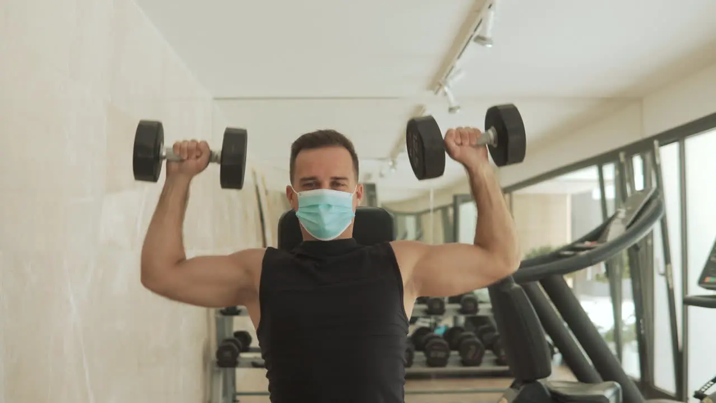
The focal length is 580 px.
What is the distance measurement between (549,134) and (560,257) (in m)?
2.81

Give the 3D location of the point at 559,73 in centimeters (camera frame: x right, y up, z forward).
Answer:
(121, 77, 347)

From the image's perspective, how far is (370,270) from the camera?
1.07m

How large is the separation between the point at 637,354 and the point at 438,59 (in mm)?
2573

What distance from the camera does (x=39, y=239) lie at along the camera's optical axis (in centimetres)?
154

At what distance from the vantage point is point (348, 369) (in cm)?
100

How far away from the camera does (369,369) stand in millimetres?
1009

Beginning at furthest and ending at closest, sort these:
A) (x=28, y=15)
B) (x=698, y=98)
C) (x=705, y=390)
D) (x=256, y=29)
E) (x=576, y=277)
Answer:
(x=576, y=277), (x=698, y=98), (x=256, y=29), (x=705, y=390), (x=28, y=15)

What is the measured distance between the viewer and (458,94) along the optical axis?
3.92m

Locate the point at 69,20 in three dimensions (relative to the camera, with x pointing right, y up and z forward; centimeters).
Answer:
(-87, 54, 173)

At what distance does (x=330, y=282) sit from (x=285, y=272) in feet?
0.29

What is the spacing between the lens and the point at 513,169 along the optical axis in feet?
17.3

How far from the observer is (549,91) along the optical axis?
3.90m

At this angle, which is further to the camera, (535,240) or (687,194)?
(535,240)

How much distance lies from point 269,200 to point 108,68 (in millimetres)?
1985

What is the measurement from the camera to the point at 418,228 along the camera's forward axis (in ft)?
13.9

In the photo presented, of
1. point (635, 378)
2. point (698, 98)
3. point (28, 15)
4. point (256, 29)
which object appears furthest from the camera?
point (635, 378)

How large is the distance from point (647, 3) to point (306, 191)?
2.00 meters

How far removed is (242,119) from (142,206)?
66.4 inches

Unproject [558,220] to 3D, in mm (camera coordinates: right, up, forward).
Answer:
(1975, -185, 5688)

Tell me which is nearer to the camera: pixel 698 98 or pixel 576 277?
pixel 698 98

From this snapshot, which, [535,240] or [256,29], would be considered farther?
[535,240]

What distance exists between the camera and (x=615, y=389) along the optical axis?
1.88 m
